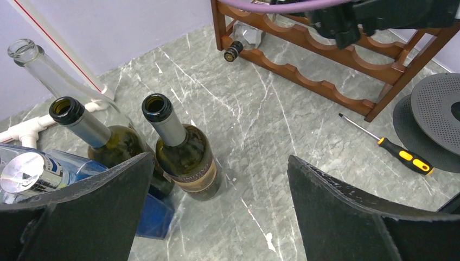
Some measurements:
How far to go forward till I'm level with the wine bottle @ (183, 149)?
8.7cm
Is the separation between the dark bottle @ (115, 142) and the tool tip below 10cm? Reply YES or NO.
NO
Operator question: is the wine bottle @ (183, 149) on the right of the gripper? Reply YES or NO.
NO
